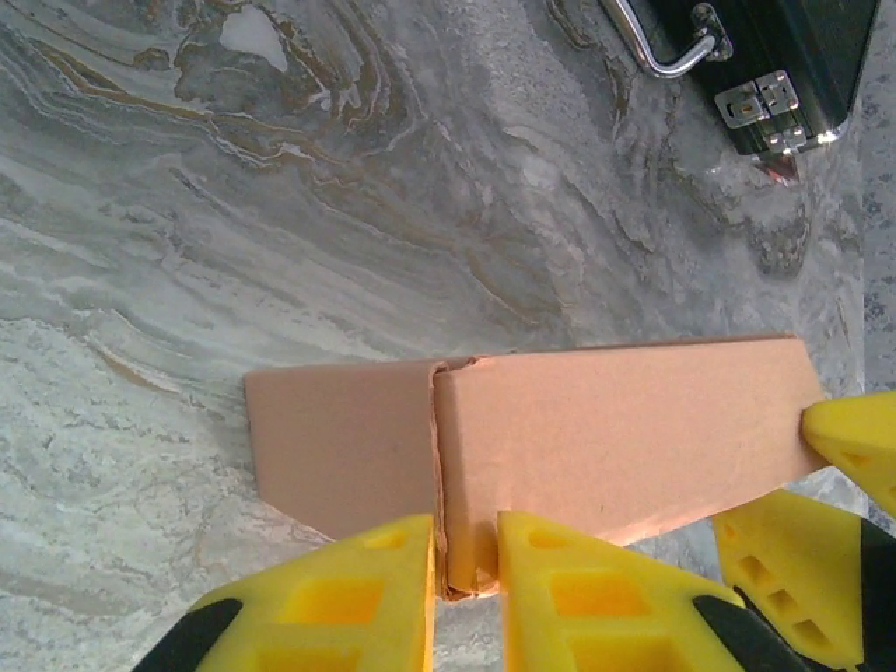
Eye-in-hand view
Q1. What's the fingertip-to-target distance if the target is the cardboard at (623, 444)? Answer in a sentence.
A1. It's 1.7 inches.

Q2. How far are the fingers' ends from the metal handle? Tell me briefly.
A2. roughly 11.7 inches

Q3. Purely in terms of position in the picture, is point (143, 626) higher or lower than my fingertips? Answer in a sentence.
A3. In the picture, point (143, 626) appears lower than the fingertips.

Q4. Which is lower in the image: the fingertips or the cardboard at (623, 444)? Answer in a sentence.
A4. The fingertips are lower in the image.

